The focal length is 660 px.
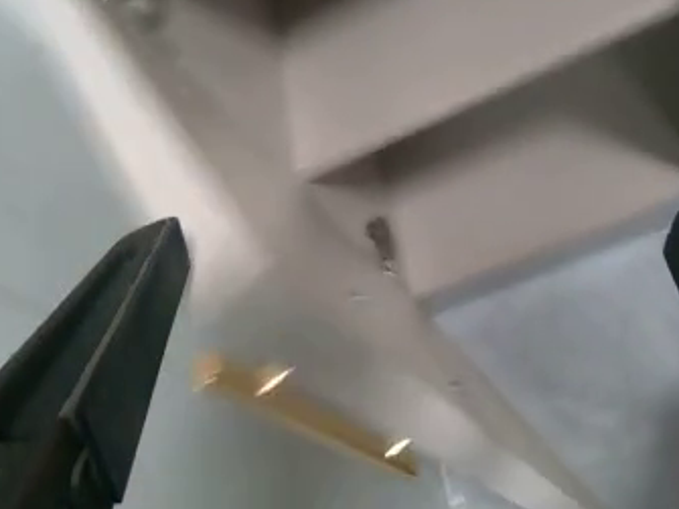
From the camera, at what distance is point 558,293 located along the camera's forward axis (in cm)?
90.5

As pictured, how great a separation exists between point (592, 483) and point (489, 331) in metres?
0.247

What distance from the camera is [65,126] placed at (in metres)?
0.450

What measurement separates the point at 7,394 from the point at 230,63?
1.813ft

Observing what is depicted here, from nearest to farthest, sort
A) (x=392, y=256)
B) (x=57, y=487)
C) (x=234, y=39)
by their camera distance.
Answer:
(x=57, y=487) → (x=234, y=39) → (x=392, y=256)

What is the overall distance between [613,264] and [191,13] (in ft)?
2.091

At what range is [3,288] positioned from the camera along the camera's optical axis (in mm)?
354

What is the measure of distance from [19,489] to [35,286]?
33.4 centimetres

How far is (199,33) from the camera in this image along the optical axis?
55.9cm

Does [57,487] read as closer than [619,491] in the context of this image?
Yes

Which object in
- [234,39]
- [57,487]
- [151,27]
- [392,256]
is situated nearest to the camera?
[57,487]

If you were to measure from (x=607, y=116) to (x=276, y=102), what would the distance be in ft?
1.457

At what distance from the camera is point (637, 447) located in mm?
770

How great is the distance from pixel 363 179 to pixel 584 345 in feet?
1.212

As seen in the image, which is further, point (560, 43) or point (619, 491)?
point (619, 491)

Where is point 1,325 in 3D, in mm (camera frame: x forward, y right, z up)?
(345, -174, -37)

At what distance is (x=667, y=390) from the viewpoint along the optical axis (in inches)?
30.79

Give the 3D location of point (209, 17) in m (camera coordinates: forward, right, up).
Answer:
(0.593, -0.115, 0.212)

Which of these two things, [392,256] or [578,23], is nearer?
[578,23]

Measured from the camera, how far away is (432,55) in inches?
25.19

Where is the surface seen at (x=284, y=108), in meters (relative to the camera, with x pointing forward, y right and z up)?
(0.678, -0.055, 0.150)

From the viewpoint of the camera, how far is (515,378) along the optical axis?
2.892 ft

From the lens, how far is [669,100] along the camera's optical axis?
0.797 m
